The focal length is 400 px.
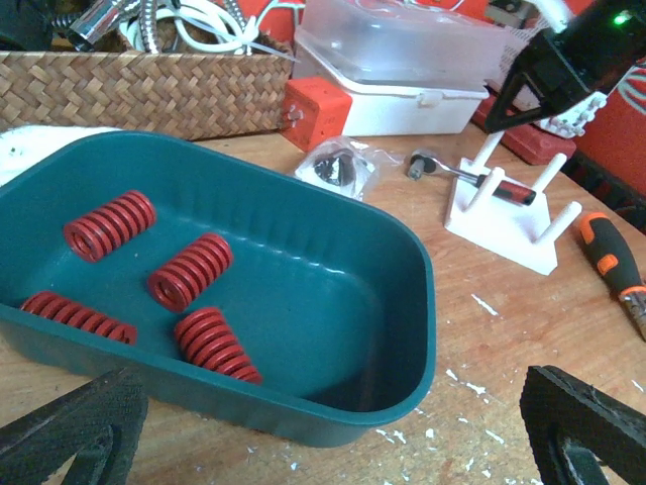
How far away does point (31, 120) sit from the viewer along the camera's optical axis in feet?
0.95

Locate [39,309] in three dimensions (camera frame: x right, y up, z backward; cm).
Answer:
(-14.9, -3.2, -20.0)

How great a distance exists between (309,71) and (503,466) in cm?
45.7

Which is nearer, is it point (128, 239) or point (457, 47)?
point (128, 239)

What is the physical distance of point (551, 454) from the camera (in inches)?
3.24

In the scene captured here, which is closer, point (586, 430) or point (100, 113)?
point (586, 430)

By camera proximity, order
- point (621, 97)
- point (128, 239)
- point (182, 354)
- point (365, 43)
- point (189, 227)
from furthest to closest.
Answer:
point (621, 97), point (365, 43), point (189, 227), point (128, 239), point (182, 354)

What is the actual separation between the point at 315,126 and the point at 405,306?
0.797 ft

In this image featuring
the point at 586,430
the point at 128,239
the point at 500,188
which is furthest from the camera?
the point at 500,188

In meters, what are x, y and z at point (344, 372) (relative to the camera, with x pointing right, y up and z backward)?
(0.010, -0.081, -0.255)

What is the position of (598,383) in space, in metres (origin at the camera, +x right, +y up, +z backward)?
(0.219, -0.111, -0.317)

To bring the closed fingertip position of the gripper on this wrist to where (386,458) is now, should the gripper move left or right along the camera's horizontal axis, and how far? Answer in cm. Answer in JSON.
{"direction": "right", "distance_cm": 3.2}

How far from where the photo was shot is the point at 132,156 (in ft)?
0.90

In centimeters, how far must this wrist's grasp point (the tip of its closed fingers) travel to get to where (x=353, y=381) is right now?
16.5

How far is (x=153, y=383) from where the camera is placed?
18.6 centimetres

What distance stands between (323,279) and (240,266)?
0.210ft

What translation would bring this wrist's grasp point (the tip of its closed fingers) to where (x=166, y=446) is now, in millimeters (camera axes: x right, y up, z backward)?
(-84, -68, -104)

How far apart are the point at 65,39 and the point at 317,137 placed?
24.8cm

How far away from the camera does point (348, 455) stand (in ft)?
0.73

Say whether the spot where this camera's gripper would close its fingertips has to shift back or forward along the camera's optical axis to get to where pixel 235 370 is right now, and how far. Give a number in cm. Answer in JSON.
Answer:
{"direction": "forward", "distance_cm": 11.4}

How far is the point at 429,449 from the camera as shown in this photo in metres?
0.24

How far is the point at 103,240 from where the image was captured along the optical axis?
0.25 m

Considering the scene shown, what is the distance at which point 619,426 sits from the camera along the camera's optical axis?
6.3 centimetres

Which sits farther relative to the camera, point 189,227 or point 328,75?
point 328,75

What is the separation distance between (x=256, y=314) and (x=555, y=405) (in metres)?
0.21

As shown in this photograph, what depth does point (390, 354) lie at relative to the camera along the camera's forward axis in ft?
0.84

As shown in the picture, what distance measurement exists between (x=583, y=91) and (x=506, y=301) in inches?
7.32
